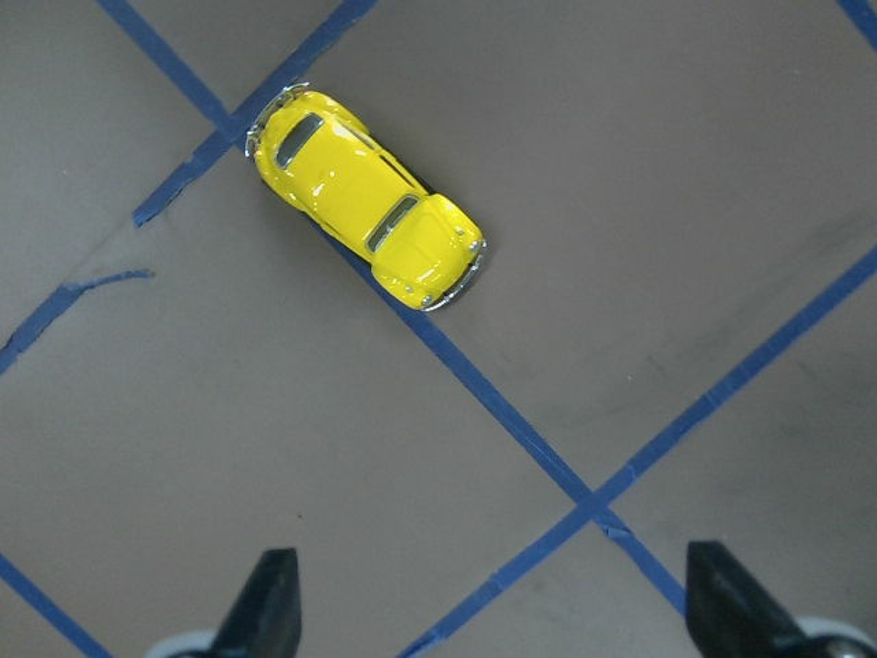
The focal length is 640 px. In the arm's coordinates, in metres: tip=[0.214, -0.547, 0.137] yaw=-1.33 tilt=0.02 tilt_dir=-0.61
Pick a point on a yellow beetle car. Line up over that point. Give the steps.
Yellow beetle car: at (315, 154)
Where the gripper would land: (461, 419)
Offset right in the picture ≈ -0.057 m
Offset up in the picture ≈ 0.120 m
Picture right, in the arm's axes = (cos(yaw), sin(yaw)) = (cos(-1.33), sin(-1.33)) = (0.238, -0.971)
Picture up, in the arm's axes = (-sin(yaw), cos(yaw)) = (0.971, 0.238)
Move = offset right × picture right + offset up × picture up = -0.057 × (0.238, -0.971) + 0.120 × (0.971, 0.238) = (0.103, 0.084) m
New position = tip + move = (0.214, -0.547) + (0.103, 0.084) = (0.317, -0.463) m
Length of the move = √(0.103² + 0.084²) = 0.133 m
Already lined up (within 0.02 m)? 0.133 ≥ 0.02, so no
